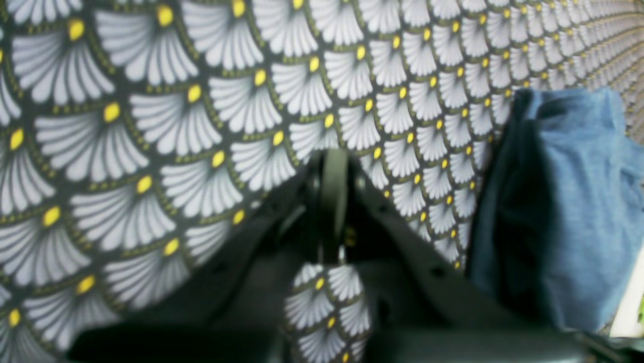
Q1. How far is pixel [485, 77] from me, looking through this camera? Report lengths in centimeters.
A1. 19.5

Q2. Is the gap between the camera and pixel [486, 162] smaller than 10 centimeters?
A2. No.

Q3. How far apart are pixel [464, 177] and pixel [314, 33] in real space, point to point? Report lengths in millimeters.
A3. 141

